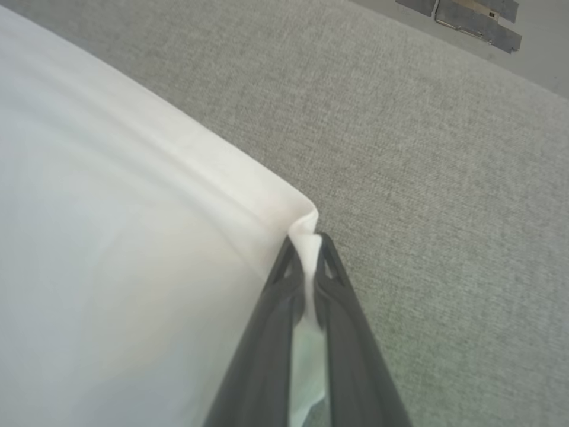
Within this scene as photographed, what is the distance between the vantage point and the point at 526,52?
0.460m

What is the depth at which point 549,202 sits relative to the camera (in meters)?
0.108

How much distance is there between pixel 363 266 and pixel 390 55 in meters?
0.093

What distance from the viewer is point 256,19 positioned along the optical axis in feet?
0.408

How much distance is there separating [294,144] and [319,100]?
22 mm

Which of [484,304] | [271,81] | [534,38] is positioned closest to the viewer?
[484,304]

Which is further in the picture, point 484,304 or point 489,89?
point 489,89

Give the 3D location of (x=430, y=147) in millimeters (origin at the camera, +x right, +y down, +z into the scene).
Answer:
(59, -26, 114)

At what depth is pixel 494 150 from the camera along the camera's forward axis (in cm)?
11.4

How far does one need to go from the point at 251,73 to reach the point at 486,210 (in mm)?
108

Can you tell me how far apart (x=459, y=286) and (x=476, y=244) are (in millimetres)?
18

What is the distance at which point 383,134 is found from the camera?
115 mm

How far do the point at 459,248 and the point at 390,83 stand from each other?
0.072m

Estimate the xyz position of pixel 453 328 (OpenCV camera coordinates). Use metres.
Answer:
(0.058, 0.039, 0.097)

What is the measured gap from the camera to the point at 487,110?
12.0cm

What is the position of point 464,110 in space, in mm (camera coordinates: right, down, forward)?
(76, -43, 118)

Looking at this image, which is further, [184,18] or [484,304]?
[184,18]

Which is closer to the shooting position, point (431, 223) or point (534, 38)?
point (431, 223)

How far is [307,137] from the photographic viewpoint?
11.4 cm

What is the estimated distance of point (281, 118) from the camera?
0.116m

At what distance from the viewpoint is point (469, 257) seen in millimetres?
102

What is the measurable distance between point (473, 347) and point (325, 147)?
0.088 m

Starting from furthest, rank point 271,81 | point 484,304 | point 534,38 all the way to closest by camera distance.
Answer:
1. point 534,38
2. point 271,81
3. point 484,304
